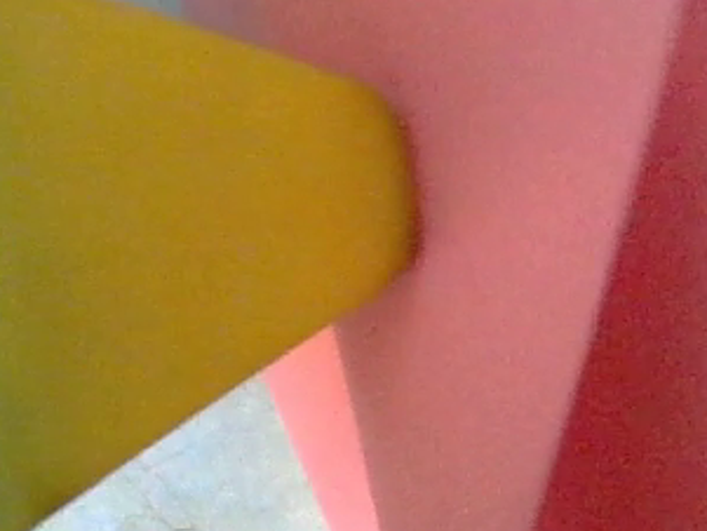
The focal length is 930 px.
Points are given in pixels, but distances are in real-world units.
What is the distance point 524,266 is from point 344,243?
0.066 feet

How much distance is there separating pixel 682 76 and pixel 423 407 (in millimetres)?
48

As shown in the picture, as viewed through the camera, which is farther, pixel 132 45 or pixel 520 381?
pixel 520 381

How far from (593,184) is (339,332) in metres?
0.044

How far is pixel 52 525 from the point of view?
0.249 m

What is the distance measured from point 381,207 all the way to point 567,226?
17 mm

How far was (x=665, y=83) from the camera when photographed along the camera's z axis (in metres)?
0.074

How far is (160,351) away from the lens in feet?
0.197

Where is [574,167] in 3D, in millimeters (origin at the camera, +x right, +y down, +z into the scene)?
(20, -9, 82)

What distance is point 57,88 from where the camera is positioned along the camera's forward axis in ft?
0.181

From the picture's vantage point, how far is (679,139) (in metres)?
0.074

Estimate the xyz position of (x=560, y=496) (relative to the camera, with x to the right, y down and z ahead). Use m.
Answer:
(0.021, 0.024, 0.092)

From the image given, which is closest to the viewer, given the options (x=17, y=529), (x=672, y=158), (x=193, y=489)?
(x=17, y=529)

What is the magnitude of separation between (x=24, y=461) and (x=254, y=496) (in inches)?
3.98

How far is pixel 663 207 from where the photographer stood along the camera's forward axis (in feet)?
0.251

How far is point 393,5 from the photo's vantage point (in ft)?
0.319

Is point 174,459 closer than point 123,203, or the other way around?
point 123,203

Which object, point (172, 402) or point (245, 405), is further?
point (245, 405)

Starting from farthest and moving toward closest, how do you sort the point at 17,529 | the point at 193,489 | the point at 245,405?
the point at 193,489 > the point at 245,405 > the point at 17,529

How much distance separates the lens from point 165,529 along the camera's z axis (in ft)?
0.612

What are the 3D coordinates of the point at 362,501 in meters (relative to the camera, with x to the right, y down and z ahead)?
(0.001, 0.032, 0.125)

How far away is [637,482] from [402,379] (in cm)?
3.1

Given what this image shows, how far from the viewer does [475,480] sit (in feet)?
0.329
